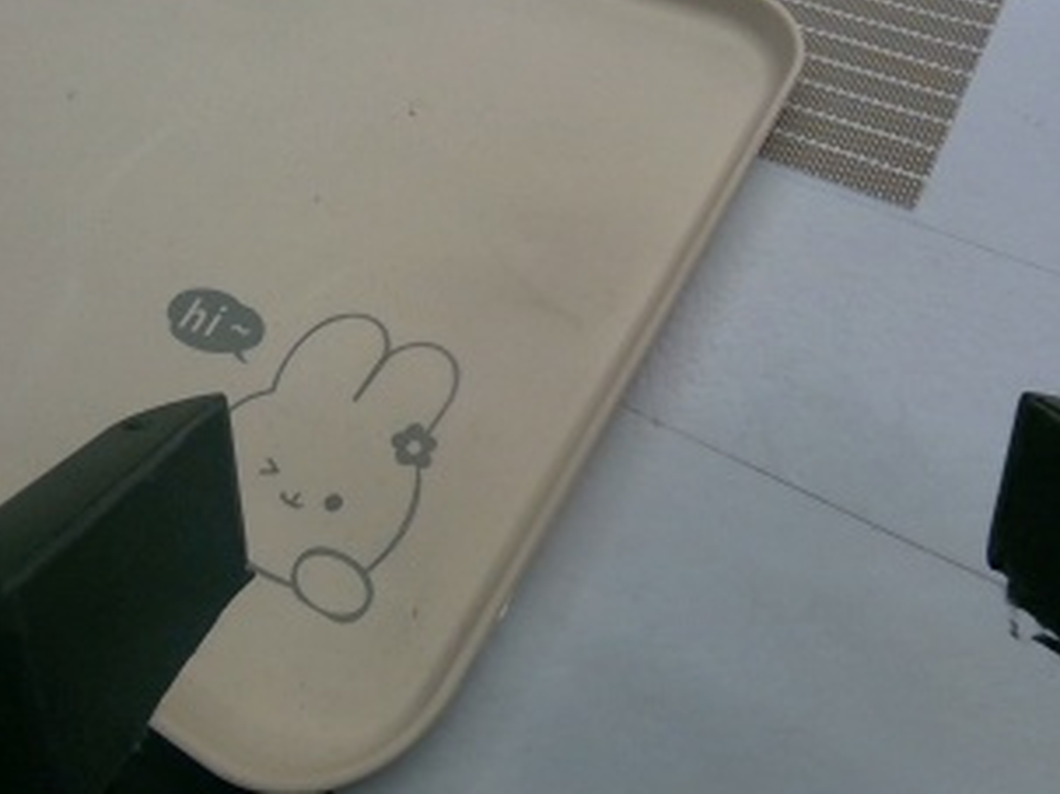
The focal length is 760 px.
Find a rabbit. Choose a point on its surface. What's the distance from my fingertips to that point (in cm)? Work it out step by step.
Where the fingertips would meet: at (604, 417), depth ≈ 11.2 cm
Rabbit: at (337, 463), depth ≈ 19.2 cm
Forward = object depth - fingertip depth = 19.2 - 11.2 = 8.0 cm
Right of the fingertips ≈ -6.1 cm
Down from the fingertips ≈ 1.6 cm
Total distance = √(forward² + right² + down²) = √(8.0² + (-6.1)² + 1.6²) = 10.2 cm
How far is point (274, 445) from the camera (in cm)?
19.5
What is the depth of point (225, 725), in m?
0.163
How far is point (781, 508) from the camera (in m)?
0.180
